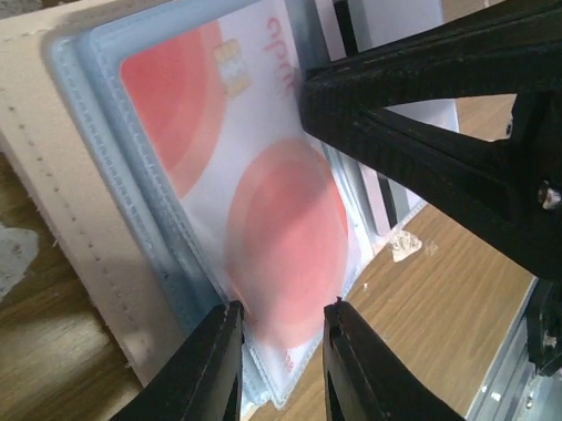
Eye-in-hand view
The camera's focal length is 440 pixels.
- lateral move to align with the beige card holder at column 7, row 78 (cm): left: 4
